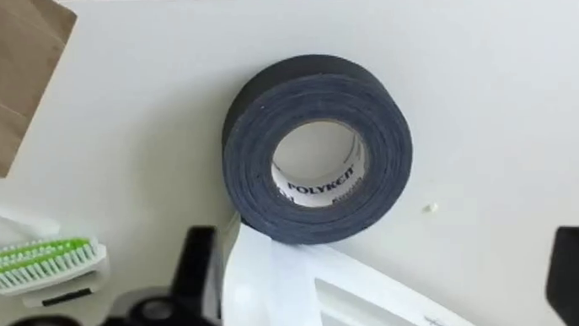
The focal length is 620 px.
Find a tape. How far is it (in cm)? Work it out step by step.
Position in the image: (315, 87)
Edges: (222, 149), (411, 149)
Apparent size = 411 − 222 = 189 px
Physical size ≈ 15.1 cm
Depth = focal length × physical size ÷ apparent size = 620 × 15.1 ÷ 189 = 49.5 cm
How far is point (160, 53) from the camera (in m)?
0.492
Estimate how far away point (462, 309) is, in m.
0.650
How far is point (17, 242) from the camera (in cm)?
56.0
